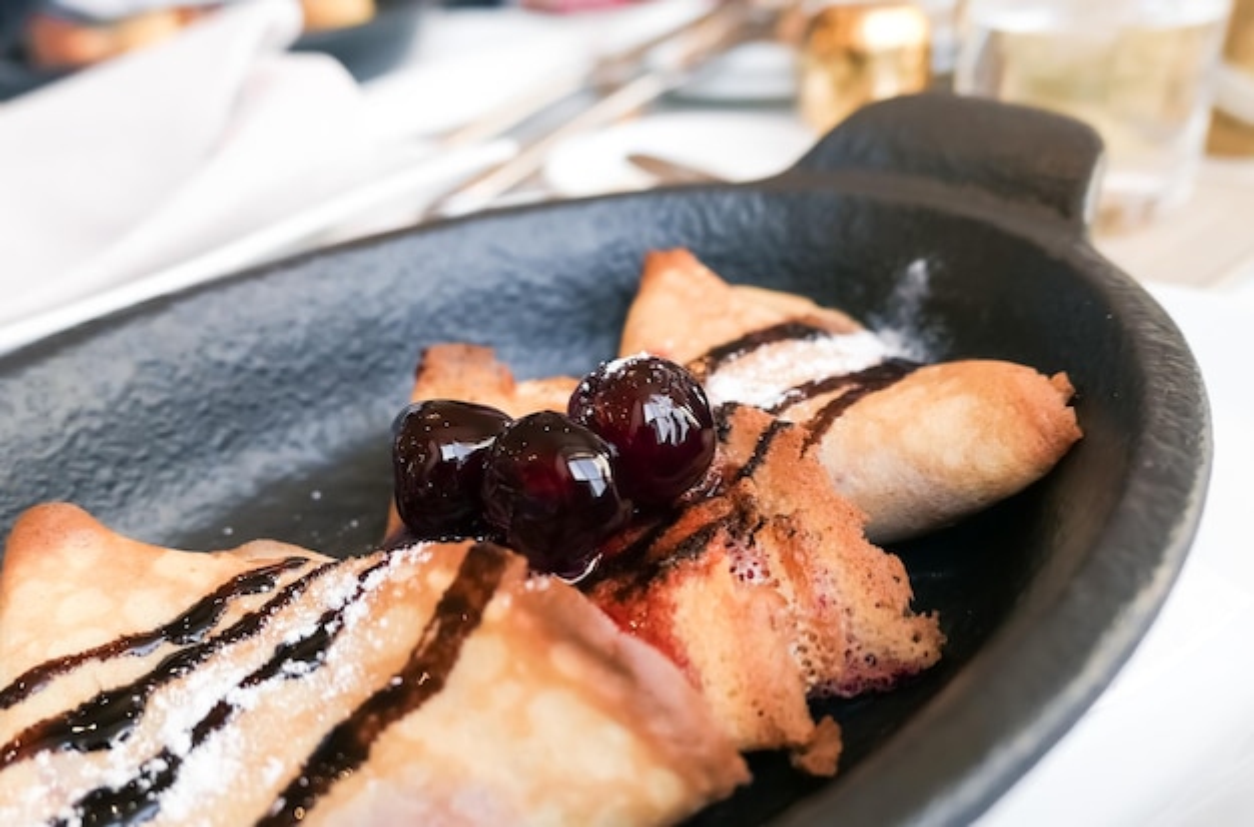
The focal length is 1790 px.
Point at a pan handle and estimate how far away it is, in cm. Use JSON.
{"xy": [970, 149], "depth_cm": 37.9}
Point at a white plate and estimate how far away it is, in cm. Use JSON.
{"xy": [678, 145], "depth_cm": 56.2}
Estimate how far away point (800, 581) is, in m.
0.287
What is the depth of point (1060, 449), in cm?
30.4
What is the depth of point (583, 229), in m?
0.402
